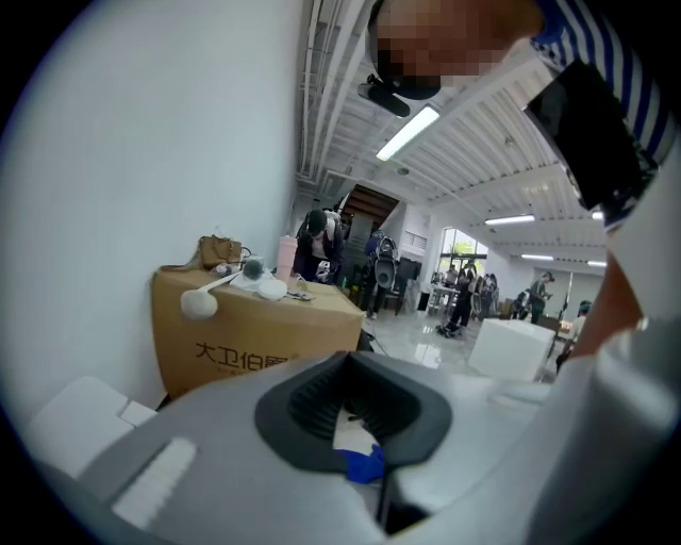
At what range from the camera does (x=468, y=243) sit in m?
3.964

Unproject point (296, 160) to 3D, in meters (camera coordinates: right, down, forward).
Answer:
(-0.819, -2.030, 2.481)

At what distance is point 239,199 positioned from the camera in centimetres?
103.9

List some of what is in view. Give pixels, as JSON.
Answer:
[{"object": "blue cloth", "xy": [364, 465]}]

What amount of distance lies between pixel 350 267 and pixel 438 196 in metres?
2.712

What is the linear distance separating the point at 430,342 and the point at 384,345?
35.83 inches

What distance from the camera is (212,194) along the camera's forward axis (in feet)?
2.260

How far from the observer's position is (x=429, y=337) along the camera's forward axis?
2353mm

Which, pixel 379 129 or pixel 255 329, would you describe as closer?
pixel 255 329

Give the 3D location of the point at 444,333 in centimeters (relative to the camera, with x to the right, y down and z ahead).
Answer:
(187.8, 112.5, 253.4)

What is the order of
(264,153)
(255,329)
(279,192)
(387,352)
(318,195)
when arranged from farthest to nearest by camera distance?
1. (318,195)
2. (279,192)
3. (387,352)
4. (264,153)
5. (255,329)

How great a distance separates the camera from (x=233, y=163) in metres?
0.782

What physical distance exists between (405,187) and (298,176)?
7.701ft

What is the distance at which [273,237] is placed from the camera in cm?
254.4

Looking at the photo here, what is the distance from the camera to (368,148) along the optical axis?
7.100 ft

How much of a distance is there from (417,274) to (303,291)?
3.358 metres

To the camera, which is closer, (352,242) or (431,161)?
(431,161)

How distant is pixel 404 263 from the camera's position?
342.1 cm
